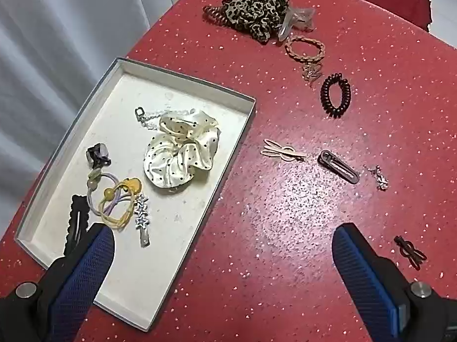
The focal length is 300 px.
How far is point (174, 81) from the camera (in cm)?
39.1
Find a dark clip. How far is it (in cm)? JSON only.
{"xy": [338, 166], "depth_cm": 34.6}
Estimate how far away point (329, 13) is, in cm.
45.1
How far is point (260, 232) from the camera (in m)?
0.326
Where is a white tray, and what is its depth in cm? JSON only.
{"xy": [126, 295], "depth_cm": 30.5}
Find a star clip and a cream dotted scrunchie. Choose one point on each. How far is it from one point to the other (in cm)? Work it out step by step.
Star clip: pixel (142, 216), depth ≈ 33.6 cm
Cream dotted scrunchie: pixel (180, 155), depth ≈ 32.7 cm
Gap across the image ≈ 8.6 cm
Depth gap = 33.6 - 32.7 = 0.9 cm
Straight-line distance = sqrt(gap across the image^2 + depth gap^2) = sqrt(8.6^2 + 0.9^2) = 8.6 cm
